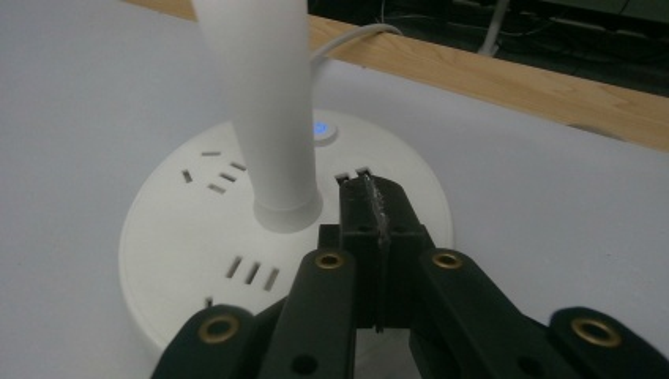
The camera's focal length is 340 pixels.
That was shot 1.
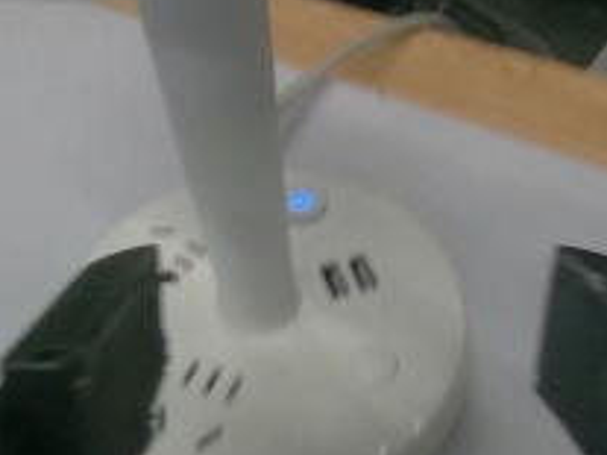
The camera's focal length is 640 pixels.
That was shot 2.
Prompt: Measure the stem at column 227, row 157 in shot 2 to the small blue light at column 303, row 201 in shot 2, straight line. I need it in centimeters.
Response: 7.7 centimeters

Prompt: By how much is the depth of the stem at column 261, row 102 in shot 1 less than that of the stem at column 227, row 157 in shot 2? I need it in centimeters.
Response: 5.2 centimeters

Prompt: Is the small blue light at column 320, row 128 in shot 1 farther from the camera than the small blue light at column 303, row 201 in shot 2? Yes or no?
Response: no

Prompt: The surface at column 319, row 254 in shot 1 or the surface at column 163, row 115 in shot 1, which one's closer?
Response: the surface at column 319, row 254 in shot 1

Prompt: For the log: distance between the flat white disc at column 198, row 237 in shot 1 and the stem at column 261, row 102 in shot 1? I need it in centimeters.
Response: 5.8 centimeters

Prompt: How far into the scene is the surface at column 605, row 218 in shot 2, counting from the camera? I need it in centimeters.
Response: 23.9 centimeters

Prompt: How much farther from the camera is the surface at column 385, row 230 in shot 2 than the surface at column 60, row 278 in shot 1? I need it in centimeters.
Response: 6.2 centimeters

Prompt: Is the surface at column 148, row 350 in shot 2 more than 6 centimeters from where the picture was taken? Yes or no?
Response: yes

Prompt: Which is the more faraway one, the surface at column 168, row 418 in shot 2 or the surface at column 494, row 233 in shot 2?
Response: the surface at column 494, row 233 in shot 2

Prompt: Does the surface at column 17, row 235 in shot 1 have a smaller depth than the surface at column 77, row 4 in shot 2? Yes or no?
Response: yes

